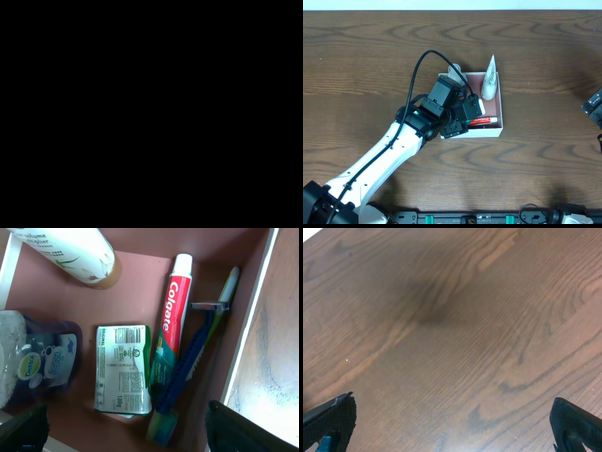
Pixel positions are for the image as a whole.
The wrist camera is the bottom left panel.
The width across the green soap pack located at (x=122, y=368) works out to 2 inches.
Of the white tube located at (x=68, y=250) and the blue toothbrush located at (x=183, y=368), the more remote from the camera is the blue toothbrush.
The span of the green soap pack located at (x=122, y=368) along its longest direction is 3 inches.
